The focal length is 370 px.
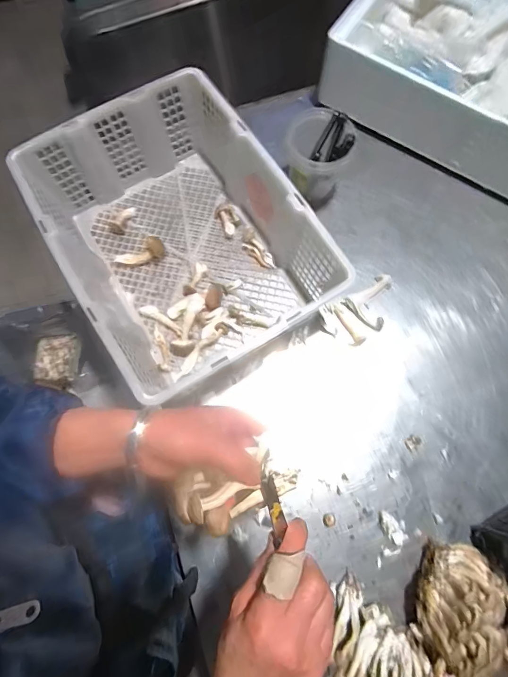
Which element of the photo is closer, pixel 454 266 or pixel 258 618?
pixel 258 618

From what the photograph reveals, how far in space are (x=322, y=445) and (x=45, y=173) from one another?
26.92 inches

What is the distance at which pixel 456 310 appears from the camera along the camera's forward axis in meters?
0.721

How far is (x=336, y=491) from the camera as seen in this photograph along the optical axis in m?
0.603

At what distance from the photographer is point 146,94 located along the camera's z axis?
0.634 m

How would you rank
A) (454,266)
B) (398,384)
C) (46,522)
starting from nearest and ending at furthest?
1. (46,522)
2. (398,384)
3. (454,266)

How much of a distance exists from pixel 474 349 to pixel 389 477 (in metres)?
0.299

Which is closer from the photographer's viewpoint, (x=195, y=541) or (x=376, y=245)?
(x=195, y=541)

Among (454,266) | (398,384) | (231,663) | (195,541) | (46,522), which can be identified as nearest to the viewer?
(231,663)

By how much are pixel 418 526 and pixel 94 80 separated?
1503 millimetres

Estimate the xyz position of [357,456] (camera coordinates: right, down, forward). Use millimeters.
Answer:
(175, 200, 624)

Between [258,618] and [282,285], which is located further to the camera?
[282,285]

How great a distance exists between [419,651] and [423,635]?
3.1 cm

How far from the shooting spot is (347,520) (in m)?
0.587

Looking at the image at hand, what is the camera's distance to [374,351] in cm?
68.0

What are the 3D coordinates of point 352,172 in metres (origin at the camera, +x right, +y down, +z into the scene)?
(0.203, -0.340, 0.756)

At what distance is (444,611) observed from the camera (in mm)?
484

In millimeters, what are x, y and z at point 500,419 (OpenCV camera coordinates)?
(432, 143, 646)

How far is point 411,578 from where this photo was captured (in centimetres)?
56.4

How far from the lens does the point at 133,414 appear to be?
0.313 metres

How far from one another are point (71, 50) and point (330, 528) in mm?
1433

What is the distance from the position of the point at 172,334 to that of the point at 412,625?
1.892 feet

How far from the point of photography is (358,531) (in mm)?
583
